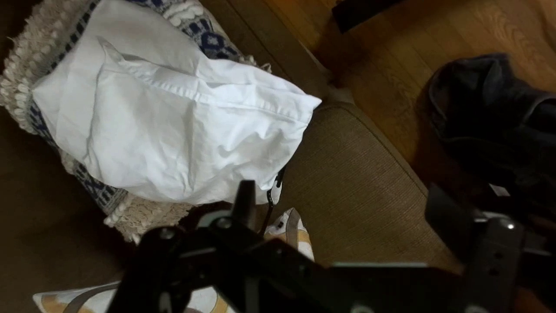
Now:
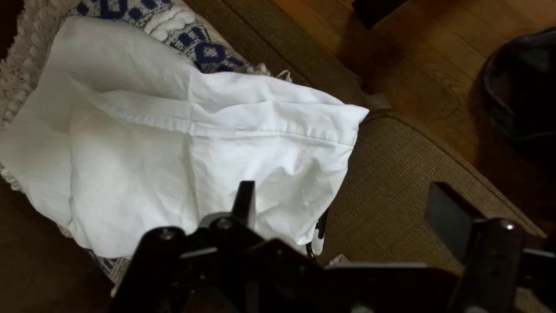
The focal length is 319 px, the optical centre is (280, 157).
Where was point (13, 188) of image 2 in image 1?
[21, 126]
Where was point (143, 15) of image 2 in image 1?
[163, 4]
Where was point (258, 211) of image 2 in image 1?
[235, 163]
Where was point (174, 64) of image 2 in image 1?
[187, 48]
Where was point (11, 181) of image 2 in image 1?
[21, 120]
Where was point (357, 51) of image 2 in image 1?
[332, 49]
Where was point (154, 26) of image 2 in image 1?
[171, 14]
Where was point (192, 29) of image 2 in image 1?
[200, 20]
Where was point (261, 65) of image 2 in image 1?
[250, 56]
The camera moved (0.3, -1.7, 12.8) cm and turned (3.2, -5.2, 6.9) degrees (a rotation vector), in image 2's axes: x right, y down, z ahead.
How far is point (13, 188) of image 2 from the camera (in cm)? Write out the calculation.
Same point in image 1: (21, 126)
Lens distortion: small
Corrected for the turn = (21, 126) rotated by (-3.2, 5.2, -6.9) degrees = (65, 173)
Disparity in x = 65 - 13 = 52 px
Pixels from centre = 65 - 280 = -215 px
Depth = (focal length * move right - pixels from centre * move ahead) / disparity = (319 * 0.3 - (-215) * 12.8) / 52 = (95.7 - (-2752)) / 52 = 2847.7 / 52 = 54.8 cm
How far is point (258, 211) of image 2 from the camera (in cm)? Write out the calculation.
Same point in image 1: (235, 163)
Lens distortion: small
Corrected for the turn = (235, 163) rotated by (-3.2, 5.2, -6.9) degrees = (266, 184)
Disparity in y = 184 - 211 = -27 px
Pixels from centre = 184 - 157 = 27 px
Depth = (focal length * move down - pixels from centre * move ahead) / disparity = (319 * (-1.7) - 27 * 12.8) / (-27) = (-542.3 - 345.6) / (-27) = -887.9 / (-27) = 32.9 cm
